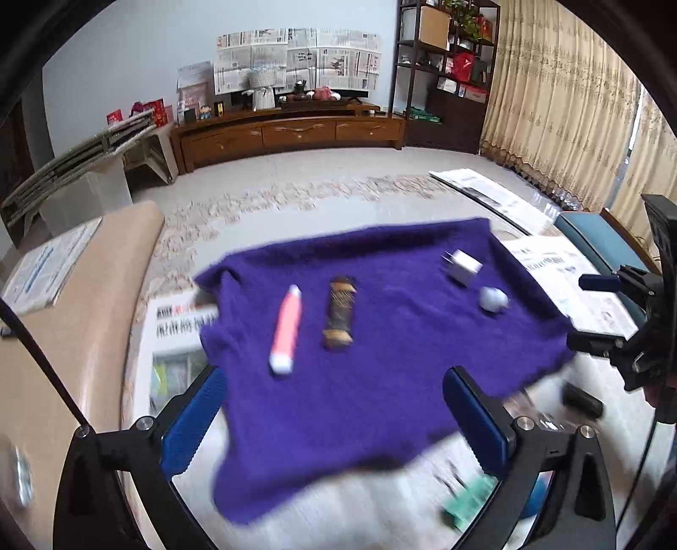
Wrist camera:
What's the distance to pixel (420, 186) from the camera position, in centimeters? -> 46.1 cm.
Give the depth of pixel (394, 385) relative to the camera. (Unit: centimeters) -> 19.5 cm.
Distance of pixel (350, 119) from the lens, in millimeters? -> 1681 mm.
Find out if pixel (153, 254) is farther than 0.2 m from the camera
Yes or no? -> Yes.
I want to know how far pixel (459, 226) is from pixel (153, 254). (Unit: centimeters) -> 42.6 cm.
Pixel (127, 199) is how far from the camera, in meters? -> 1.056 m.
